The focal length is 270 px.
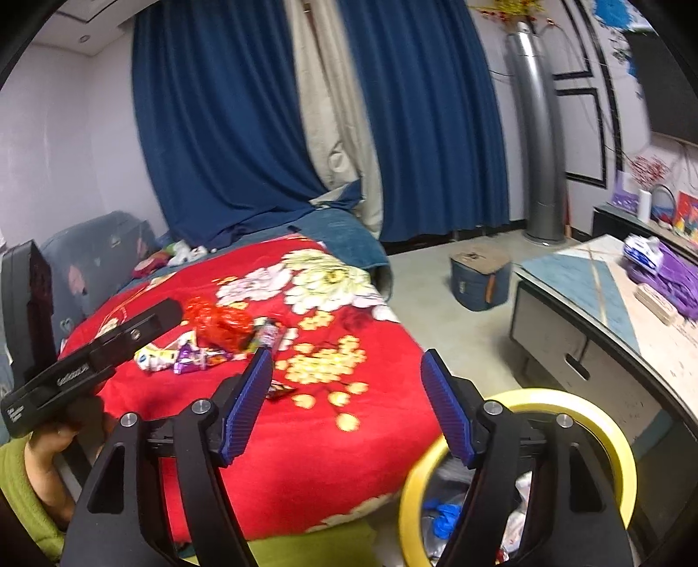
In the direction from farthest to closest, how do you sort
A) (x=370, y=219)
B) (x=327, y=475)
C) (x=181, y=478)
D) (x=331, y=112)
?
(x=370, y=219)
(x=331, y=112)
(x=327, y=475)
(x=181, y=478)

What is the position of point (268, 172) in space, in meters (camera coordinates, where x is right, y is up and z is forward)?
(-0.522, 0.757, 1.615)

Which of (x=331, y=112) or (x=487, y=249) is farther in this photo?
(x=331, y=112)

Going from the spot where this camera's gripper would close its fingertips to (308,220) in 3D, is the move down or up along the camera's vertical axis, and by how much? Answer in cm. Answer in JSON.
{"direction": "up", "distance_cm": 39.0}

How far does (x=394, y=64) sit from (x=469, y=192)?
1.131 metres

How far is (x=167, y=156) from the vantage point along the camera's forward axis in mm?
1327

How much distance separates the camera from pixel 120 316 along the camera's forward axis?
506 mm

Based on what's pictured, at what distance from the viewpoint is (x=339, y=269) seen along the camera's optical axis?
0.462 meters

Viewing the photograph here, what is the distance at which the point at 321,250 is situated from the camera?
662 mm

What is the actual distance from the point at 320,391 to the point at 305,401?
0.71 inches

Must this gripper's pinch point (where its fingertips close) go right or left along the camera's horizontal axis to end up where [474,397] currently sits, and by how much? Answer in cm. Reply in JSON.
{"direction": "right", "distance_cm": 4.2}

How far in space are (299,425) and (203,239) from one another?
1537mm

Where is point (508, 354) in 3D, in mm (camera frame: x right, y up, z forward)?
(663, -279, 932)

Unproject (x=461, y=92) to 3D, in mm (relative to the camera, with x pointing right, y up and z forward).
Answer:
(867, 1465, 1492)

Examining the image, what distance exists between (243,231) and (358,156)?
33.89 inches

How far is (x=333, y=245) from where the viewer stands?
3.403 ft

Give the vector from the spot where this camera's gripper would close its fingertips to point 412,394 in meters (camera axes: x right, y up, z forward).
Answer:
(0.059, -0.064, 0.100)

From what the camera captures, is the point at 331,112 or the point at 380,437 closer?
the point at 380,437

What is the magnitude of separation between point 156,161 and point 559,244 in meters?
3.100

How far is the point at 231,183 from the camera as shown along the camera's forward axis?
1.557 metres

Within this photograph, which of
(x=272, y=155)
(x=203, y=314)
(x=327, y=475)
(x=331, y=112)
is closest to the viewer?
(x=327, y=475)

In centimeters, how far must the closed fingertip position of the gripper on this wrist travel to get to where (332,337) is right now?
20.4

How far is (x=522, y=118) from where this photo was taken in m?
1.512

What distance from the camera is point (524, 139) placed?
1.637 meters

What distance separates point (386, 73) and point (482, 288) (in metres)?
1.546

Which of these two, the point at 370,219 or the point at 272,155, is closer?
the point at 272,155

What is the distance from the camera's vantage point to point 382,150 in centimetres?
168.0
